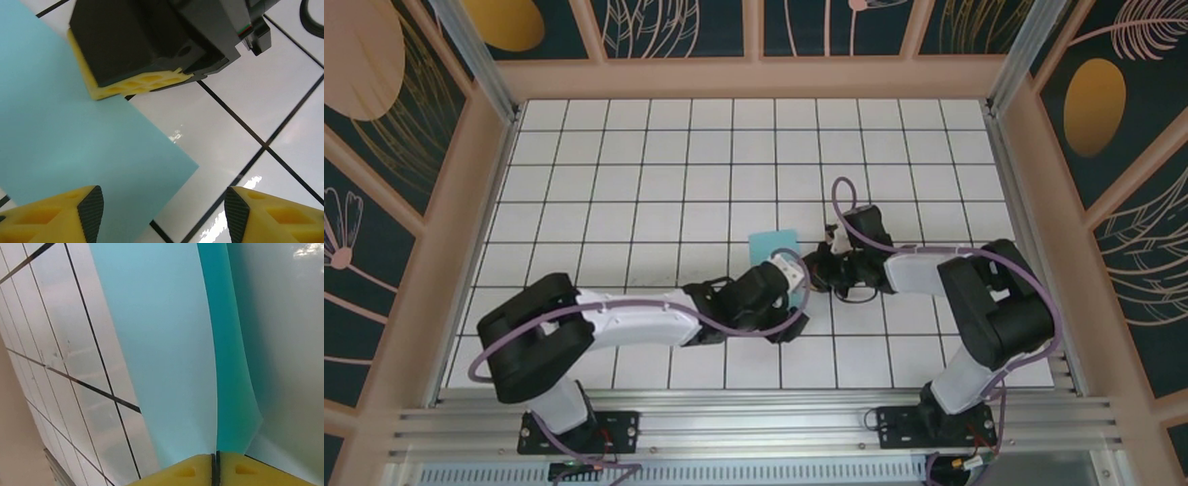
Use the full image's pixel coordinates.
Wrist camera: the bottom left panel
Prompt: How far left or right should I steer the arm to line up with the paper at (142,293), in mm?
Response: left: 29 millimeters

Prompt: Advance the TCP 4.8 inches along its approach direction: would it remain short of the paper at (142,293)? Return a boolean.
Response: false

